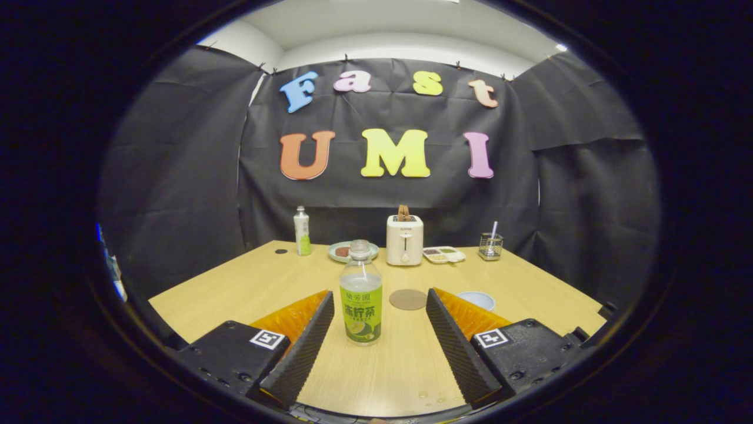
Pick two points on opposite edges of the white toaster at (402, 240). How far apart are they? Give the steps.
True size ≈ 11.8 cm
Edge pixels: (386, 240), (423, 240)
Size in the image = 423 - 386 = 37 px
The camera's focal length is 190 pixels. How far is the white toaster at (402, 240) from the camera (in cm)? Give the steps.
Distance = focal length · true size / size in the image = 190 · 11.8 / 37 = 60.6 cm
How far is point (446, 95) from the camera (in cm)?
87.9
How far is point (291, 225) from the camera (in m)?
0.87
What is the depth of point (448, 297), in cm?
12.4
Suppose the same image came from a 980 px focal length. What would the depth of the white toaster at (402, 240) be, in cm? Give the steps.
Distance = focal length · true size / size in the image = 980 · 11.8 / 37 = 312.5 cm
